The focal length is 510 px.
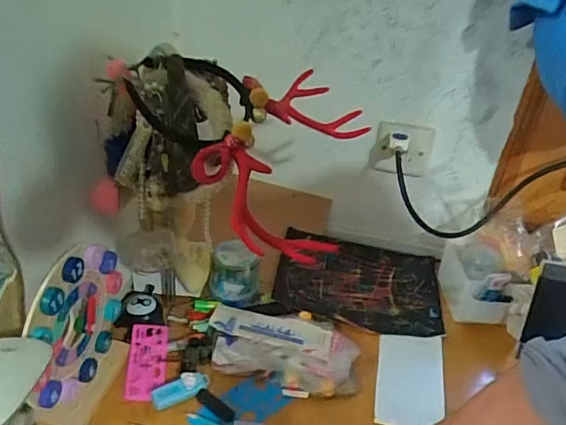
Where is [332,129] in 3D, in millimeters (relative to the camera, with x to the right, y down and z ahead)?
(64, -107, 658)

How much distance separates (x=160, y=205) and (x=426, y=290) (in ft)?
1.662

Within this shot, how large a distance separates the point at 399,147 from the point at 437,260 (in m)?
0.250

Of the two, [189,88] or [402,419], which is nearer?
[189,88]

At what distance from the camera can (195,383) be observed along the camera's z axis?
25.82 inches

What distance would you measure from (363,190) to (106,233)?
0.454 metres

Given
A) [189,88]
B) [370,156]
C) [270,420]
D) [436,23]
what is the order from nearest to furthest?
[189,88], [270,420], [436,23], [370,156]

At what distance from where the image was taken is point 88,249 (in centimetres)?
58.3

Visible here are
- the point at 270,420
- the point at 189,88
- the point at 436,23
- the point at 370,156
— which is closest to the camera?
the point at 189,88

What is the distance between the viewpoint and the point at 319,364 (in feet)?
2.280

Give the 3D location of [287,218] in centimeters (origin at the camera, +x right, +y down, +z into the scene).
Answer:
(0.7, 1.1, 93.1)

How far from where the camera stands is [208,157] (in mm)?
517

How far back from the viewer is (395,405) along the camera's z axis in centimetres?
66.8

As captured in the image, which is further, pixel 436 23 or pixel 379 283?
pixel 379 283

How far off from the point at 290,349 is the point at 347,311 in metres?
0.151

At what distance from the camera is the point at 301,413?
0.646 metres

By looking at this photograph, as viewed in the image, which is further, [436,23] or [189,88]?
[436,23]

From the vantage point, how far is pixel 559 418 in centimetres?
36.7

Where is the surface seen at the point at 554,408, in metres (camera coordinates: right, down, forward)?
(0.196, 0.141, 0.371)

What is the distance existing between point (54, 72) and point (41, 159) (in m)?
0.107

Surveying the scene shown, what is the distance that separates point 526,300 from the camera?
0.769 m

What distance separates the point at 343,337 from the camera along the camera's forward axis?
74.8 centimetres

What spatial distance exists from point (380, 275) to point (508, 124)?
324 mm
